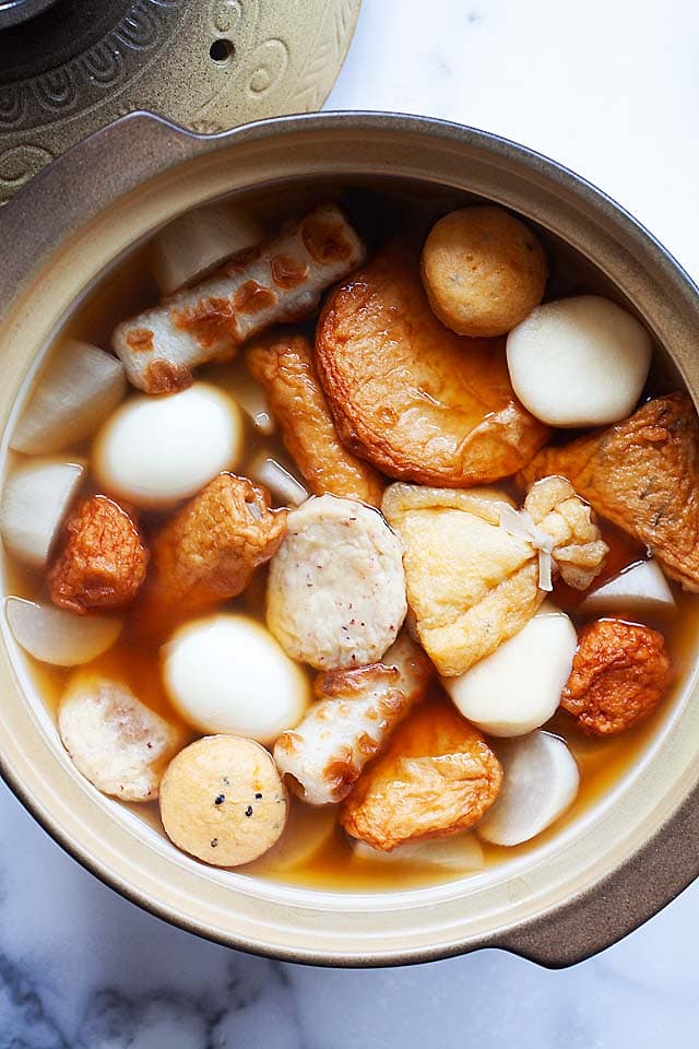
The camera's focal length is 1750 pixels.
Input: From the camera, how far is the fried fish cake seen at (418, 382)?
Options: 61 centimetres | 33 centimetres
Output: 61 centimetres
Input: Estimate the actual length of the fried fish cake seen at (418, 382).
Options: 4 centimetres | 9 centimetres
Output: 9 centimetres
